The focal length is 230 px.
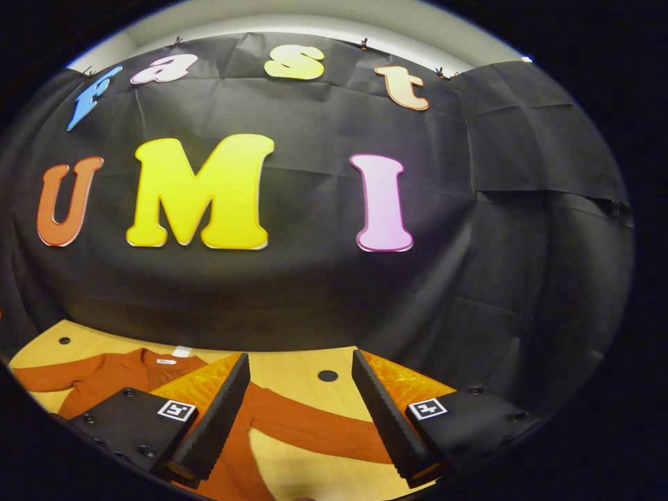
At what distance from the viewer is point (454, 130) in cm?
67.9

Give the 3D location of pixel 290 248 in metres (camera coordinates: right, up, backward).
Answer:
(-0.104, 0.005, -0.532)

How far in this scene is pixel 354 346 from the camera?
0.686 m

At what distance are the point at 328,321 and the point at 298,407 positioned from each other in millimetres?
310

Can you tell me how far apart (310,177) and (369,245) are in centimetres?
25.5

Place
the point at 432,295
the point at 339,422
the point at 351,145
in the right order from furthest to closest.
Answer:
1. the point at 432,295
2. the point at 351,145
3. the point at 339,422

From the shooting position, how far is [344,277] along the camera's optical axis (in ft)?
1.961

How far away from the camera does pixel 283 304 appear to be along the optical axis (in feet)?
1.842

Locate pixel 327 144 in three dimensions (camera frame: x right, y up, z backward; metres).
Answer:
(-0.009, 0.329, -0.553)

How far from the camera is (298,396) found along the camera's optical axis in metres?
0.403

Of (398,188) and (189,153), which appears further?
(398,188)

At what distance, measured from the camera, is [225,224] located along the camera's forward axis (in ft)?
1.548

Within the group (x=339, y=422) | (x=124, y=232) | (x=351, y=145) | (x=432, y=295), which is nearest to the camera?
(x=339, y=422)

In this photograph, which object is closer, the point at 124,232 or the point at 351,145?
the point at 124,232

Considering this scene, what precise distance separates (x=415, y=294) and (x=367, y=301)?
0.182 meters

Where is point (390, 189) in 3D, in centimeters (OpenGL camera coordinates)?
(16.5, 19.7, -61.3)

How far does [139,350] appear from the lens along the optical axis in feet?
1.222

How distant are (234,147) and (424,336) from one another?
3.019 feet

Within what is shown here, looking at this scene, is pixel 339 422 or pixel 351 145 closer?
pixel 339 422

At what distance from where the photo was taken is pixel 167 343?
0.486 meters

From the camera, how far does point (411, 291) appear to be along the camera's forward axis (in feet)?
2.286

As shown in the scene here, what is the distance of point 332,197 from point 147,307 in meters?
0.604

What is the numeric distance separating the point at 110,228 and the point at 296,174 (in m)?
0.527
